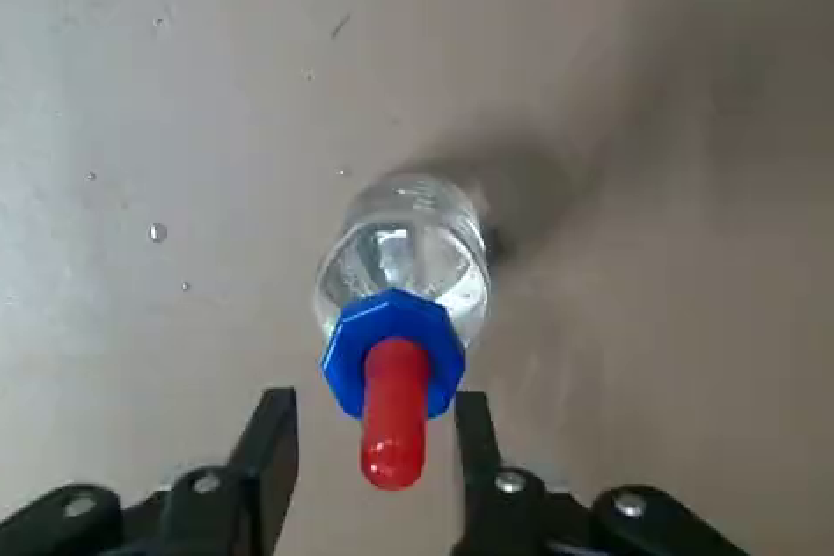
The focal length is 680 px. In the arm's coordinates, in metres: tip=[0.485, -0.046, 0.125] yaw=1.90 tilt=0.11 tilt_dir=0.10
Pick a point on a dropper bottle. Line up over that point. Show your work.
Dropper bottle: pixel (398, 296)
Where the gripper would land: (378, 422)
Offset right in the image ≈ 0.004 m
Offset up in the image ≈ 0.021 m
Image right, in the arm's axes = (cos(yaw), sin(yaw)) = (cos(1.90), sin(1.90)) = (-0.323, 0.946)
Image up, in the arm's axes = (-sin(yaw), cos(yaw)) = (-0.946, -0.323)
Move = offset right · image right + offset up · image up = 0.004 · (-0.323, 0.946) + 0.021 · (-0.946, -0.323) = (-0.021, -0.003) m
New position = tip + move = (0.485, -0.046) + (-0.021, -0.003) = (0.464, -0.049) m
Distance to move = √((-0.021)² + (-0.003)²) = 0.021 m
Lined up to begin with (within 0.02 m)? 0.021 ≥ 0.02, so no
